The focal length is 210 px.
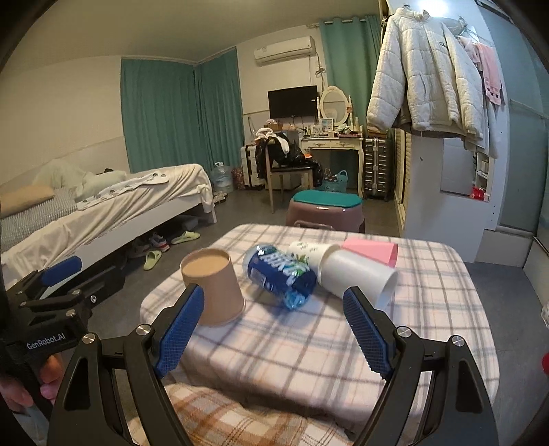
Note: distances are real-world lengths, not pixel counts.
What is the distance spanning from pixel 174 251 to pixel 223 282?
1.50m

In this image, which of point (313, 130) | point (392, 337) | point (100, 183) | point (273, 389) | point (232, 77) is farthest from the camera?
point (232, 77)

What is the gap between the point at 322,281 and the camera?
1.012 ft

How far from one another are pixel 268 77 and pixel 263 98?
1.161 ft

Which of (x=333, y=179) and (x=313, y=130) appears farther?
(x=313, y=130)

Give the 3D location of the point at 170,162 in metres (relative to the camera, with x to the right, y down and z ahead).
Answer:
(-1.723, -1.112, 3.056)

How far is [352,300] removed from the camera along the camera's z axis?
98mm

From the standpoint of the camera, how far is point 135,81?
2021mm

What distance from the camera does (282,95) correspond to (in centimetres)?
255.4

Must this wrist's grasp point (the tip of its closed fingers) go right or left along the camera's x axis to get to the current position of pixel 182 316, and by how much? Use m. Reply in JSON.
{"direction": "left", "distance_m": 0.042}

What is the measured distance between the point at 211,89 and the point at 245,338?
4.06m

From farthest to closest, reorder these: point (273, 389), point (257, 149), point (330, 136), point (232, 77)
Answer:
point (232, 77) > point (330, 136) > point (257, 149) > point (273, 389)

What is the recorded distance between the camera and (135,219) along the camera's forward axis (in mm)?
1246

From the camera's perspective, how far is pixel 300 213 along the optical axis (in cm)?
88.8

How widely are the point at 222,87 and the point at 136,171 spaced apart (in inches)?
79.68

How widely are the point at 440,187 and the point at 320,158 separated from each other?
1768mm

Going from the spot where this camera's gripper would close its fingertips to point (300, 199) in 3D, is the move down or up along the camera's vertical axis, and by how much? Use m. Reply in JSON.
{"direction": "up", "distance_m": 0.175}

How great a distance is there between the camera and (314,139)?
2289mm

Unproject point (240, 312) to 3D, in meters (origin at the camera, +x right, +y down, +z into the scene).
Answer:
(-0.052, 0.123, 0.296)

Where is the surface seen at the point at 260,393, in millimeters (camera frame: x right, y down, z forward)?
(-17, 194, 197)

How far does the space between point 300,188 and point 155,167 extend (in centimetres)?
225.1

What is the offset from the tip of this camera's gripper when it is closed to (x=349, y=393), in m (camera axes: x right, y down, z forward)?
(0.078, 0.137, 0.036)

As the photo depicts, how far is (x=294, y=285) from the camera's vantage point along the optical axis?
0.27 metres

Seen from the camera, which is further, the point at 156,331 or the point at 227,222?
the point at 227,222

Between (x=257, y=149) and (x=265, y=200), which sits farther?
(x=265, y=200)

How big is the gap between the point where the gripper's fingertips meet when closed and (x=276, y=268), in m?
0.16

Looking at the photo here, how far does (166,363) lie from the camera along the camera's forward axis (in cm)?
6.2
